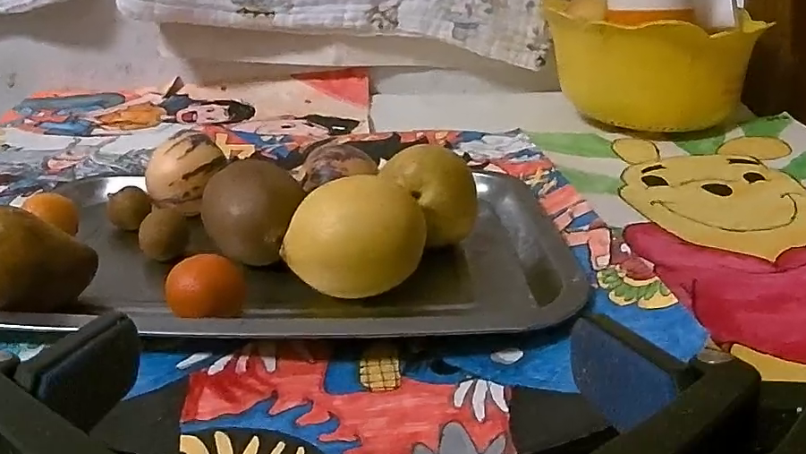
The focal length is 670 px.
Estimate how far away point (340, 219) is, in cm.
28.4
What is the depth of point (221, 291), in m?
0.271
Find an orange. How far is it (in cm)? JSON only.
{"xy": [205, 285], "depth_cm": 27.0}
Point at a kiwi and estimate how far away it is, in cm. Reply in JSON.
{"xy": [131, 204], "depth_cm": 37.7}
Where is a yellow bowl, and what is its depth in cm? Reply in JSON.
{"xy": [662, 75], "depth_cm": 48.4}
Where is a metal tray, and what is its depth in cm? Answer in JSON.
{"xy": [513, 277], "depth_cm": 31.2}
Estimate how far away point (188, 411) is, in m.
0.220
